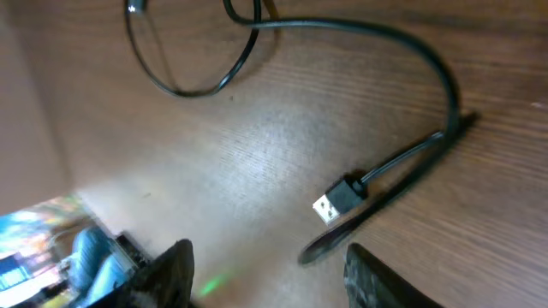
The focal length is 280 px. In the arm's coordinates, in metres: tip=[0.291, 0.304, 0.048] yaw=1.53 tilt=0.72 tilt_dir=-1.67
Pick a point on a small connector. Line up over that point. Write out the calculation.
Small connector: at (345, 196)
Where the gripper would land: (343, 196)
Gap right in the picture ≈ 0.001 m
Gap up in the picture ≈ 0.000 m
Picture right, in the arm's axes = (cos(yaw), sin(yaw)) = (cos(1.53), sin(1.53)) = (0.041, 0.999)
Picture up, in the arm's axes = (-sin(yaw), cos(yaw)) = (-0.999, 0.041)
Move = gap right × picture right + gap up × picture up = 0.001 × (0.041, 0.999) + 0.000 × (-0.999, 0.041) = (0.000, 0.001) m
Goal = tip + move = (0.291, 0.304) + (0.000, 0.001) = (0.291, 0.305) m
Length of the move = √(0.000² + 0.001²) = 0.001 m
Lined up to begin with (within 0.02 m)? 0.001 < 0.02, so yes
